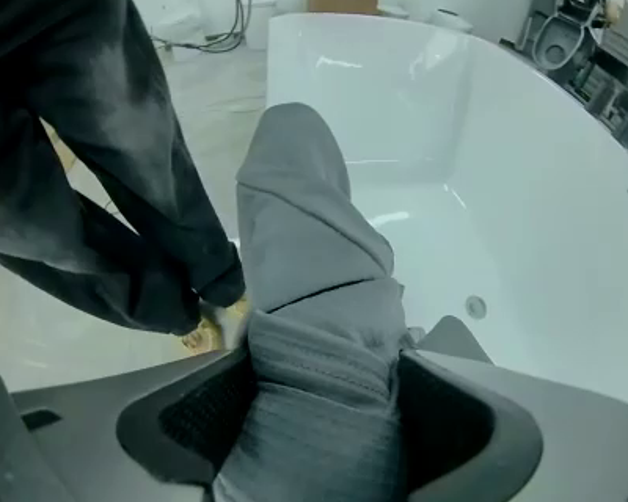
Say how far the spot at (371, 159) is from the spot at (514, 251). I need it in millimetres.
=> Roughly 536 mm in a straight line.
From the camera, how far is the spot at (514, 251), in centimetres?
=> About 56.3 cm.
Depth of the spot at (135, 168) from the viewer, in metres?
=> That's 0.288 m.
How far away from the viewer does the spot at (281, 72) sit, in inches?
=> 21.7 in, roughly.
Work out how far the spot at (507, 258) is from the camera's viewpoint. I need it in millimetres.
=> Somewhere near 586 mm.
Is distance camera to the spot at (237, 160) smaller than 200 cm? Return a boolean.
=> true
